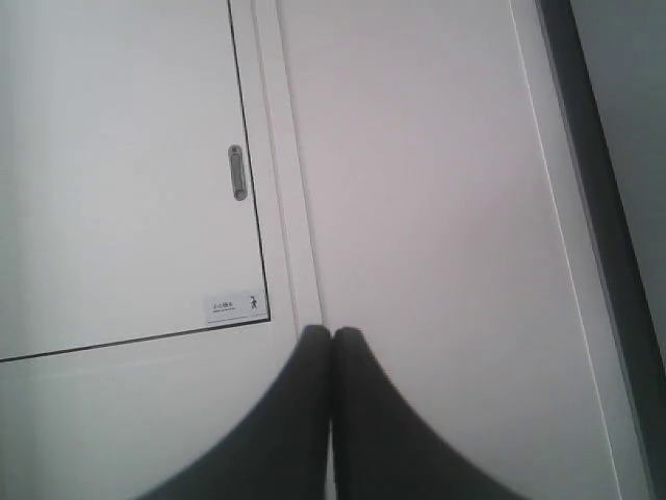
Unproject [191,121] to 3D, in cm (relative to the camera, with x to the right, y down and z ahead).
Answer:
(-35.8, -27.6, 132.2)

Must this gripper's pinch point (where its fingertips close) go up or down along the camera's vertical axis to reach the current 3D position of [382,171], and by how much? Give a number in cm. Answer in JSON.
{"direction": "up", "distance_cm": 17.0}

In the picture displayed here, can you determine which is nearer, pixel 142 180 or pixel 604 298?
pixel 604 298

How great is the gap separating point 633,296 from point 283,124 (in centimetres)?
87.3

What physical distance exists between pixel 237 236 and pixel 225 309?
0.182 metres

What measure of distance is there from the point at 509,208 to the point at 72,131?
3.708 ft

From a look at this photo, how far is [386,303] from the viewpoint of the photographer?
1.191m

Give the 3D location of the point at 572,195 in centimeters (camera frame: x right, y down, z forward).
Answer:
(53.2, -7.4, 114.0)

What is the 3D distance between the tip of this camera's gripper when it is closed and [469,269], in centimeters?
109.3

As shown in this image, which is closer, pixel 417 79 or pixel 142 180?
pixel 417 79

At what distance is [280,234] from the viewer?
1.261 m

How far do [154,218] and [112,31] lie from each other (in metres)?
0.518

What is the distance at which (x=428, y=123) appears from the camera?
4.035 ft

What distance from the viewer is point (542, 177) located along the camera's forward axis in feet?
3.835

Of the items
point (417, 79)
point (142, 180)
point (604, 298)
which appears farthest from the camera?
point (142, 180)

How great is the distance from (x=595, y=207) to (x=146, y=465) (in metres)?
1.204

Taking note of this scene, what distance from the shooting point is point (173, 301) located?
1296mm

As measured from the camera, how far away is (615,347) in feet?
3.583

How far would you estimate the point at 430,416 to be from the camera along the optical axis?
1.133 metres

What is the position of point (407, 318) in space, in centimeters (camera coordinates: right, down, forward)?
(17.4, 20.5, 117.7)

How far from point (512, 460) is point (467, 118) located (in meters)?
0.760

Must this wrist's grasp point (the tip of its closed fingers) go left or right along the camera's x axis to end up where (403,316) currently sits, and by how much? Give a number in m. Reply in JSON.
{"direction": "right", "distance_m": 0.166}

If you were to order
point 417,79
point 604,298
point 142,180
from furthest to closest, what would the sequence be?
1. point 142,180
2. point 417,79
3. point 604,298

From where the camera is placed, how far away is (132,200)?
1333 mm

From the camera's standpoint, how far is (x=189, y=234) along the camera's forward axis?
1.302 meters

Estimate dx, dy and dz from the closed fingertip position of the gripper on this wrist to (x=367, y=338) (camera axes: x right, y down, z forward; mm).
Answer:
(85, 221, 1070)
